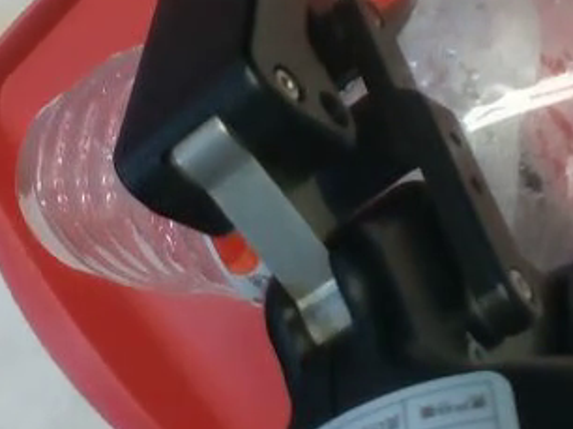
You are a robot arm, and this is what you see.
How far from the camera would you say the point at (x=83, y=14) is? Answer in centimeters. around 51.7 cm
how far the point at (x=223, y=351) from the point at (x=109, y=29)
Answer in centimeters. around 15.5 cm
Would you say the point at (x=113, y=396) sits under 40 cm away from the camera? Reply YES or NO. NO
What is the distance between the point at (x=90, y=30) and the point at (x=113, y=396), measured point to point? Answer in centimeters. around 16.6 cm
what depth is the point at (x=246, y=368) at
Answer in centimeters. around 51.9 cm
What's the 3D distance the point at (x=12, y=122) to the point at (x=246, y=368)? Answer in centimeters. around 16.1 cm
